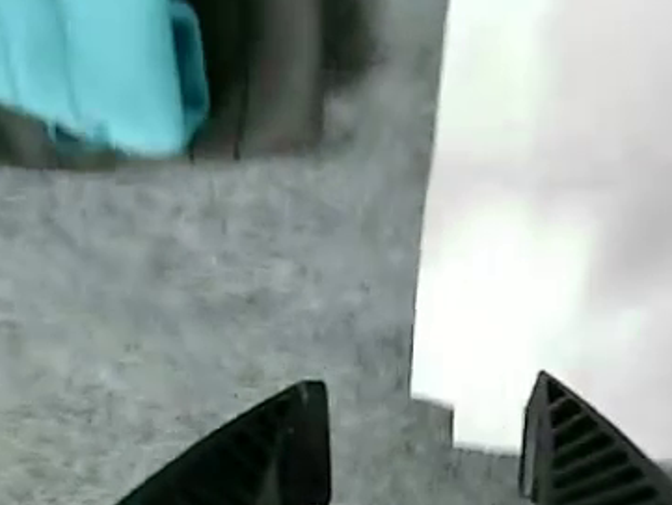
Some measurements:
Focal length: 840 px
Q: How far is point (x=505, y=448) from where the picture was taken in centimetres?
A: around 17.3 cm
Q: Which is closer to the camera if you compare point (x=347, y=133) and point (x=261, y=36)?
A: point (x=261, y=36)
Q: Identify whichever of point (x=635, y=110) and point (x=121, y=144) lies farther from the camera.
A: point (x=635, y=110)
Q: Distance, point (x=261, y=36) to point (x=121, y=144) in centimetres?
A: around 2.4 cm
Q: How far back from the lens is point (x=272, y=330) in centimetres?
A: around 16.2 cm
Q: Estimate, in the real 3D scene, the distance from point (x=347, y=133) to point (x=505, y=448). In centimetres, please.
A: around 7.6 cm
